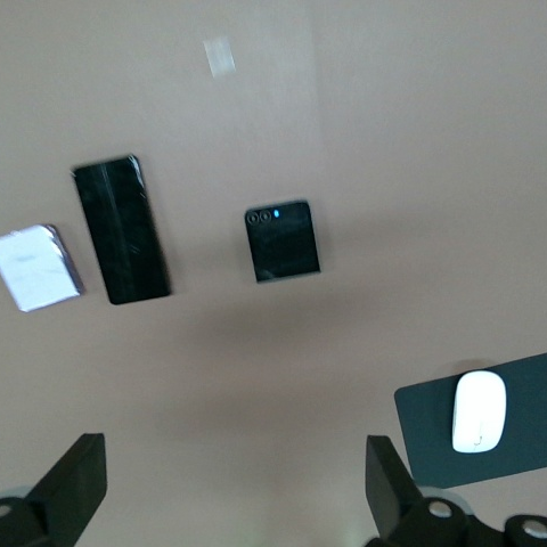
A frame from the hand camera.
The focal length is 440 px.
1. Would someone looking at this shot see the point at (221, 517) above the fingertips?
No.
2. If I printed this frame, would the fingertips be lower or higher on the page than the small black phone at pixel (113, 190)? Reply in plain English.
The fingertips are lower in the frame.
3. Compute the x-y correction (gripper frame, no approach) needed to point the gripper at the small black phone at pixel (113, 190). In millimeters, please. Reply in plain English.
Move 150mm to the left and 128mm up.
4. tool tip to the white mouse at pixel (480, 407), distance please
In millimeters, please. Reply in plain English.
About 448mm straight-line.
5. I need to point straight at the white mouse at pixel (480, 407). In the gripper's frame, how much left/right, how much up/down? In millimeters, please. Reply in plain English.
Go 263mm to the right and 120mm down.
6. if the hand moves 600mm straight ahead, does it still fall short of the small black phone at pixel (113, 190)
no
